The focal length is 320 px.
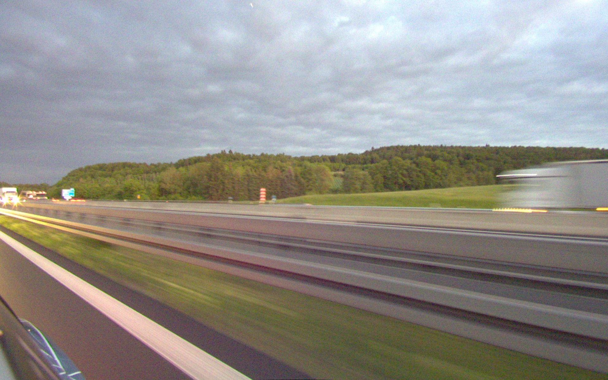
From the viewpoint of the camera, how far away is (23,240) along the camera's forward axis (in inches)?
419

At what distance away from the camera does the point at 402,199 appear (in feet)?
211

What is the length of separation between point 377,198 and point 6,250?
210 feet

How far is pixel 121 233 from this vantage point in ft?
50.7

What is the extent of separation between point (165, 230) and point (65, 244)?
118 inches

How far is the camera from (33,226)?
14.4 meters

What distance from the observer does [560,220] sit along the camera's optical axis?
13.9m

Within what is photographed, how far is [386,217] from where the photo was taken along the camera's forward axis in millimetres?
19352

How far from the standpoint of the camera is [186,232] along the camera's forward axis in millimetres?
10233

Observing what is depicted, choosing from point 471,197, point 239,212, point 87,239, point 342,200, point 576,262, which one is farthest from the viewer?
point 342,200

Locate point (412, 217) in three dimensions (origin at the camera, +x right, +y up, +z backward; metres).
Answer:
(6.55, -1.63, -18.28)

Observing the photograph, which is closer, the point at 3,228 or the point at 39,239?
the point at 39,239

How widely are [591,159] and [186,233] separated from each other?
23988 mm

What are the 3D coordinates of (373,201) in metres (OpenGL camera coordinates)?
(15.67, -2.62, -66.77)

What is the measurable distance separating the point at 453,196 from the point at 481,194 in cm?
641

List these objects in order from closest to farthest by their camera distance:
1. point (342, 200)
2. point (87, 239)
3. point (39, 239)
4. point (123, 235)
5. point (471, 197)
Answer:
point (87, 239), point (39, 239), point (123, 235), point (471, 197), point (342, 200)

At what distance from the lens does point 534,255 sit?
7.09ft

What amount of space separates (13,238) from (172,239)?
5214 mm

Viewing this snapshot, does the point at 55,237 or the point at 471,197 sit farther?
the point at 471,197

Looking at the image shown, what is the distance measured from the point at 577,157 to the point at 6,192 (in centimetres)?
10905

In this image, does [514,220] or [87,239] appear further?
[514,220]

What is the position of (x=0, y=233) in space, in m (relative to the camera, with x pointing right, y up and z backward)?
(-12.38, -1.78, -13.10)

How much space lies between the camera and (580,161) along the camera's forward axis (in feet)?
65.5
